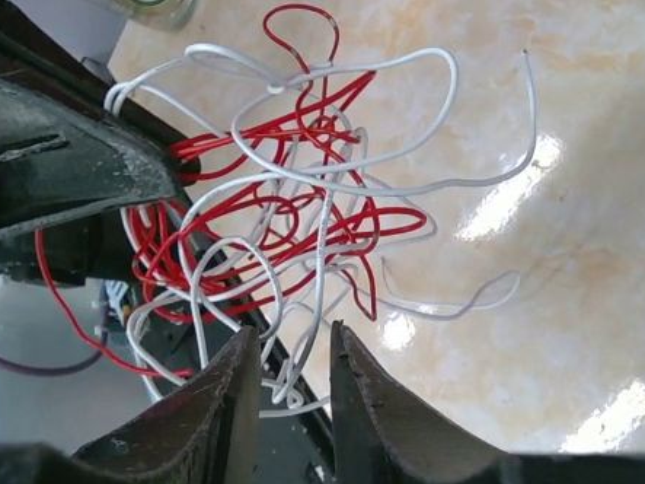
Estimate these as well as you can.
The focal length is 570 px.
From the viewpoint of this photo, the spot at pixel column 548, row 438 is 272 millimetres away.
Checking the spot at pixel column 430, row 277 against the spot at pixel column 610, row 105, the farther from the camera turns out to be the spot at pixel column 430, row 277.
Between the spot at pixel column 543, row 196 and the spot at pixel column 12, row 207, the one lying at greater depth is the spot at pixel column 543, row 196.
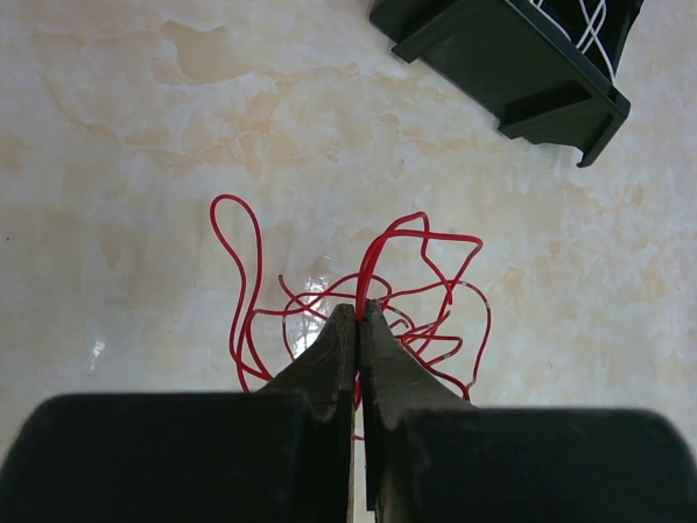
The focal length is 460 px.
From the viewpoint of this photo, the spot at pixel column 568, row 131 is 278 millimetres away.
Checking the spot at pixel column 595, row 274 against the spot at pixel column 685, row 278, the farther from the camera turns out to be the spot at pixel column 685, row 278.
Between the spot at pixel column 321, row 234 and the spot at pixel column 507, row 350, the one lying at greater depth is the spot at pixel column 507, row 350.
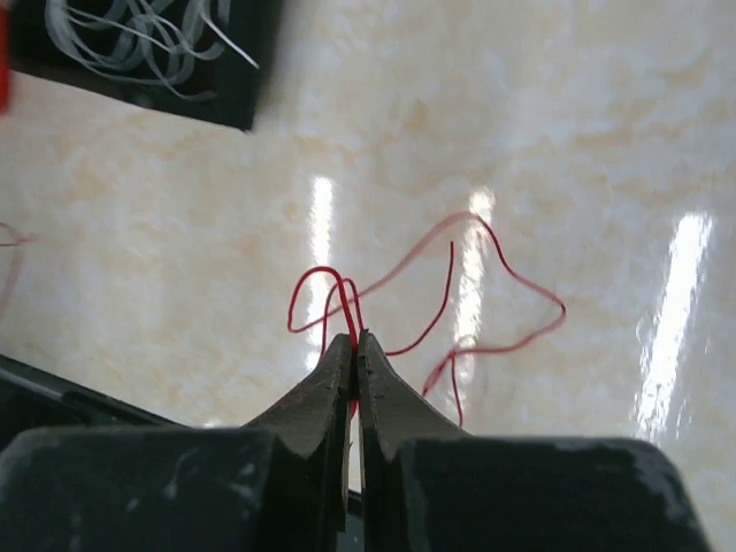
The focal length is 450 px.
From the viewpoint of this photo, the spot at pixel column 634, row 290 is 248 millimetres away.
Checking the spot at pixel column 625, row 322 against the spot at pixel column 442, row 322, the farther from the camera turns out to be the spot at pixel column 442, row 322.
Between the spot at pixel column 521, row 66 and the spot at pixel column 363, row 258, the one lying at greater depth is the spot at pixel column 363, row 258.
